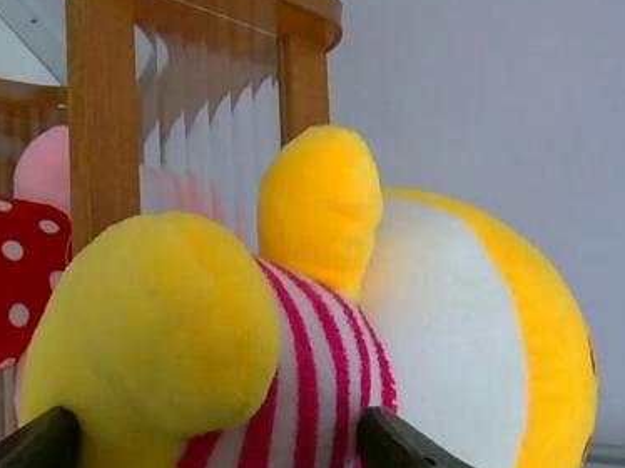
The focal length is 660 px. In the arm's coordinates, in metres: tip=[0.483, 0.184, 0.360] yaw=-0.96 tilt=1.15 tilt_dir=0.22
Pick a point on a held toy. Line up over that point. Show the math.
Held toy: at (268, 410)
Spot straight below the gripper: (217, 420)
Offset right in the picture ≈ -0.006 m (as if seen from straight overhead; perspective puts the point's pixel right of the landing spot)
Offset up in the picture ≈ 0.002 m
Picture right, in the arm's axes = (cos(yaw), sin(yaw)) = (cos(-0.96), sin(-0.96)) = (0.574, -0.819)
Picture up, in the arm's axes = (-sin(yaw), cos(yaw)) = (0.819, 0.574)
Move = offset right × picture right + offset up × picture up = -0.006 × (0.574, -0.819) + 0.002 × (0.819, 0.574) = (-0.002, 0.006) m
New position = tip + move = (0.483, 0.184) + (-0.002, 0.006) = (0.481, 0.190) m
Length of the move = √((-0.002)² + 0.006²) = 0.006 m
Lined up already (within 0.02 m)? 0.006 < 0.02, so yes
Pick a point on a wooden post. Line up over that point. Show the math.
Wooden post: at (102, 144)
Spot straight below the gripper: (217, 420)
Offset right in the picture ≈ -0.007 m
Offset up in the picture ≈ 0.077 m
Picture right, in the arm's axes = (cos(yaw), sin(yaw)) = (cos(-0.96), sin(-0.96)) = (0.574, -0.819)
Picture up, in the arm's axes = (-sin(yaw), cos(yaw)) = (0.819, 0.574)
Move = offset right × picture right + offset up × picture up = -0.007 × (0.574, -0.819) + 0.077 × (0.819, 0.574) = (0.059, 0.050) m
New position = tip + move = (0.483, 0.184) + (0.059, 0.050) = (0.542, 0.234) m
Length of the move = √(0.059² + 0.050²) = 0.077 m
Lined up already (within 0.02 m)? 0.077 ≥ 0.02, so no
